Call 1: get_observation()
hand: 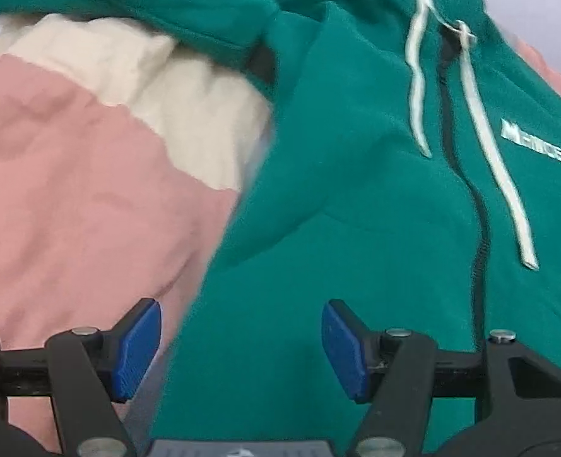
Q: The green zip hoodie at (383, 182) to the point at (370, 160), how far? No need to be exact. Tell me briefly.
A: About 2 cm.
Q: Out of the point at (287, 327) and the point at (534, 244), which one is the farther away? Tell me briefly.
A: It would be the point at (534, 244).
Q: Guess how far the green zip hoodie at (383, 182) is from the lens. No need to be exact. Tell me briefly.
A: Approximately 31 cm.
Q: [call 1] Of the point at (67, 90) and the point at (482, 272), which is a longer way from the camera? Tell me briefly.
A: The point at (482, 272) is the more distant one.
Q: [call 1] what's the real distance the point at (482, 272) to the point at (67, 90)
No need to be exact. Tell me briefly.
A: The distance is about 30 cm.
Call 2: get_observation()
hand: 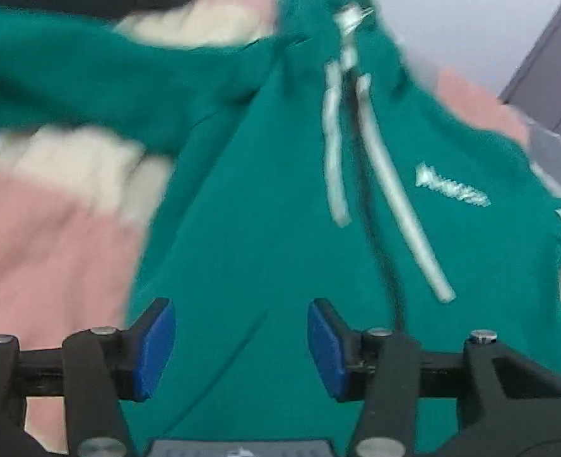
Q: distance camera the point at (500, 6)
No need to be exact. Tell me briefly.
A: Somewhere near 183 cm.
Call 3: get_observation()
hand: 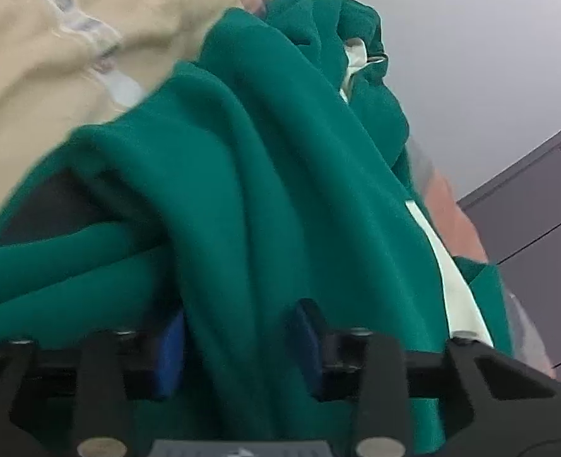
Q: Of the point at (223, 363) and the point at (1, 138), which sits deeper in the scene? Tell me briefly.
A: The point at (1, 138) is further.
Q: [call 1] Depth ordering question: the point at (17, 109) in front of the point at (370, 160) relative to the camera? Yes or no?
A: yes
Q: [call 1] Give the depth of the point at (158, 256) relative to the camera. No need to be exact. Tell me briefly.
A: Close to 23 cm.
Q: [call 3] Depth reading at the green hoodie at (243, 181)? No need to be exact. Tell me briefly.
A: It's about 16 cm away.
